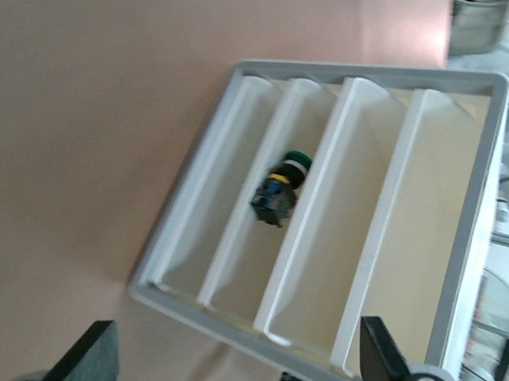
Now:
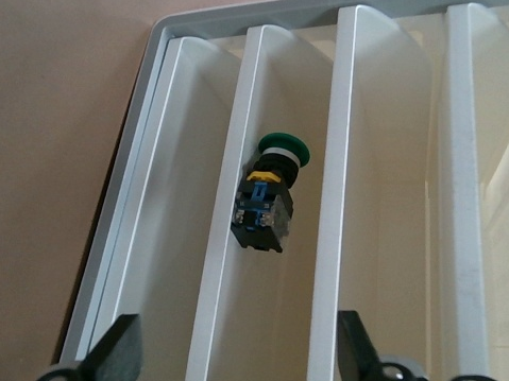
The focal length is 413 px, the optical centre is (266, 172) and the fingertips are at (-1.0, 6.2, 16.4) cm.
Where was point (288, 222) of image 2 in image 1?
[289, 210]
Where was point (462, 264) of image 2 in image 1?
[365, 252]
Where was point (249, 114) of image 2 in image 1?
[277, 137]
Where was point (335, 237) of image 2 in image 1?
[300, 222]
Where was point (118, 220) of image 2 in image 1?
[186, 188]
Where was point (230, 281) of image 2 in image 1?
[245, 238]
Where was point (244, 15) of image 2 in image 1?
[291, 69]
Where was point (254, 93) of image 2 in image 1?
[284, 123]
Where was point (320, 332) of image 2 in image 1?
[275, 278]
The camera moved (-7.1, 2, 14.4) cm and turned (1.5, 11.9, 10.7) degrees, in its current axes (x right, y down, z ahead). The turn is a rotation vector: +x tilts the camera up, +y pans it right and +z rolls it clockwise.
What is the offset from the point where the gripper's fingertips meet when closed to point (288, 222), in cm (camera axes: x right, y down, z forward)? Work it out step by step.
Same point in image 1: (289, 210)
Lens distortion: small
Corrected for the turn = (289, 210) rotated by (-1.5, -11.9, -10.7) degrees = (211, 224)
Parallax in x = 211 − 288 = -77 px
Pixels from centre = 211 − 266 = -55 px
Depth = (focal length × move right − pixels from centre × move ahead) ÷ parallax = (413 × (-7.1) − (-55) × 14.4) ÷ (-77) = (-2932.3 − (-792)) ÷ (-77) = -2140.3 ÷ (-77) = 27.8 cm
Right of the camera = (x − centre x) × depth ÷ focal length = (288 − 266) × 27.8 ÷ 413 = 1.5 cm
Down from the camera = (y − centre y) × depth ÷ focal length = (222 − 172) × 27.8 ÷ 413 = 3.4 cm
From the fingertips = (right, down, depth) − fingertips = (1.5, 3.4, 27.8) − (-1.0, 6.2, 16.4) = (2.5, -2.8, 11.4) cm
Is that point where the fingertips would close? no
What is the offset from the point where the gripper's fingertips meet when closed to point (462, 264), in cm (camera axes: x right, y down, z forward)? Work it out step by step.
Same point in image 1: (365, 252)
Lens distortion: small
Corrected for the turn = (365, 252) rotated by (-1.5, -11.9, -10.7) degrees = (292, 249)
Parallax in x = 292 − 462 = -170 px
Pixels from centre = 292 − 266 = 26 px
Depth = (focal length × move right − pixels from centre × move ahead) ÷ parallax = (413 × (-7.1) − 26 × 14.4) ÷ (-170) = (-2932.3 − 374.4) ÷ (-170) = -3306.7 ÷ (-170) = 19.5 cm
Right of the camera = (x − centre x) × depth ÷ focal length = (462 − 266) × 19.5 ÷ 413 = 9.3 cm
Down from the camera = (y − centre y) × depth ÷ focal length = (264 − 172) × 19.5 ÷ 413 = 4.3 cm
From the fingertips = (right, down, depth) − fingertips = (9.3, 4.3, 19.5) − (-1.0, 6.2, 16.4) = (10.3, -1.9, 3.1) cm
Is that point where the fingertips would close? no
